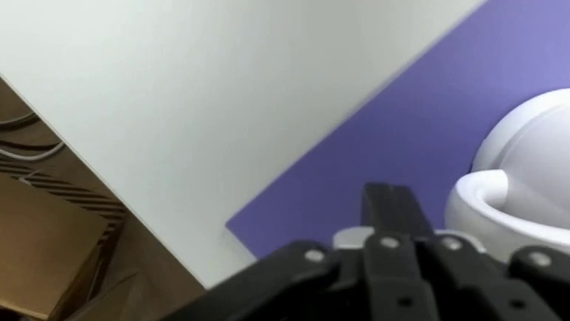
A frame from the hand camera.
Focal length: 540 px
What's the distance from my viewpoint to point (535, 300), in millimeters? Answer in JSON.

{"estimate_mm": 98}

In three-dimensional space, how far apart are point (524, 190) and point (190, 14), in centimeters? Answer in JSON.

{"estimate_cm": 23.3}

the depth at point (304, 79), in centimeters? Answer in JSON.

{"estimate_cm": 36.3}

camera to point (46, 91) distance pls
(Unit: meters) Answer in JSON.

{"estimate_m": 0.358}

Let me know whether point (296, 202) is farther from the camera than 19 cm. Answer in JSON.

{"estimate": true}

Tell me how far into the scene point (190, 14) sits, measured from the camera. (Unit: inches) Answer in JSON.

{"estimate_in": 13.8}

